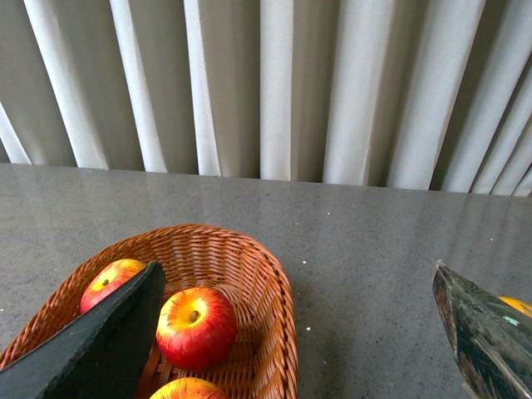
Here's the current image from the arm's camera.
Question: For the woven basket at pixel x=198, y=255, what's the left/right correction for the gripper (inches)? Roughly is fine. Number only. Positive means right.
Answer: -4

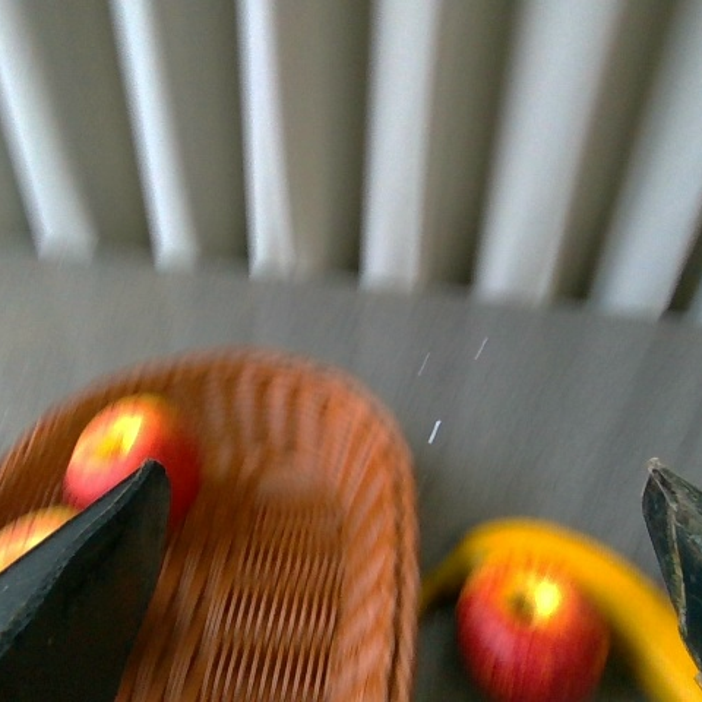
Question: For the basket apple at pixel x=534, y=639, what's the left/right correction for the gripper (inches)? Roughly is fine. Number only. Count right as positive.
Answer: 3

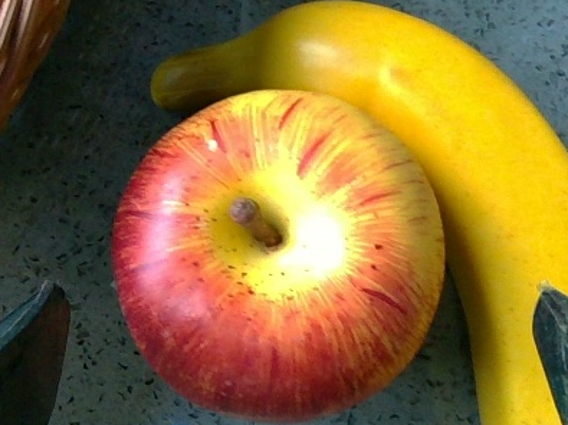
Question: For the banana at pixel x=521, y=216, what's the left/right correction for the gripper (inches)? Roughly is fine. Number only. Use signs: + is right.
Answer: 2

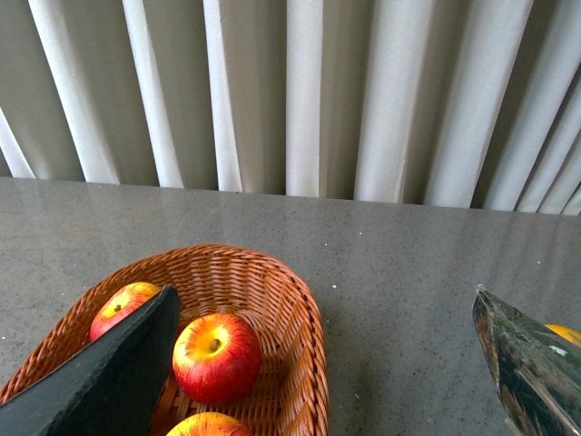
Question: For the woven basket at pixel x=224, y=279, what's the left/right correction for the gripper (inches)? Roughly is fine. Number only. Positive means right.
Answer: -3

